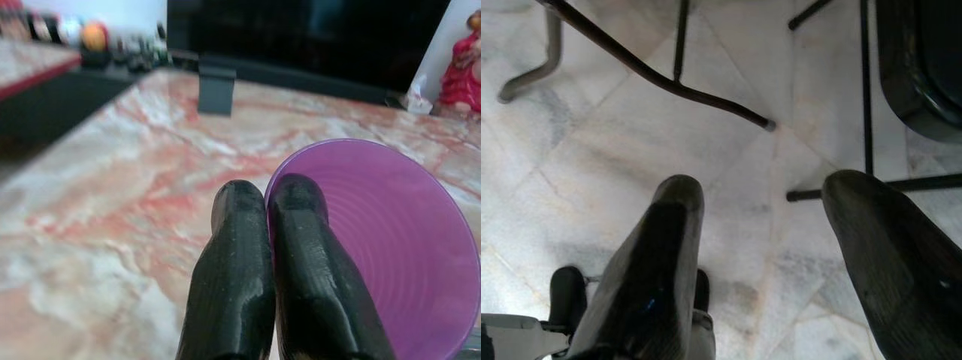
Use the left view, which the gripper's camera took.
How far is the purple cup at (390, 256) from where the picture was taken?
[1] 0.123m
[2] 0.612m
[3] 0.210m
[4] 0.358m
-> [1] 0.123m
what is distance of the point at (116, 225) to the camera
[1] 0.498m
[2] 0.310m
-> [2] 0.310m
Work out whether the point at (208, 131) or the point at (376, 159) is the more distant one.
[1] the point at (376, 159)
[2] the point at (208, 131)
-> [2] the point at (208, 131)
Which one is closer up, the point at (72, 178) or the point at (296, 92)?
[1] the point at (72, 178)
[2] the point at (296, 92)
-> [1] the point at (72, 178)
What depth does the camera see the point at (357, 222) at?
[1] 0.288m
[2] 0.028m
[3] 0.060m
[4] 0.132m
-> [4] 0.132m
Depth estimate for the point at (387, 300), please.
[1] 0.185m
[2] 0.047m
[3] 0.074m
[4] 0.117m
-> [4] 0.117m
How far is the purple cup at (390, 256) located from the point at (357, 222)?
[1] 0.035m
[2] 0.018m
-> [2] 0.018m
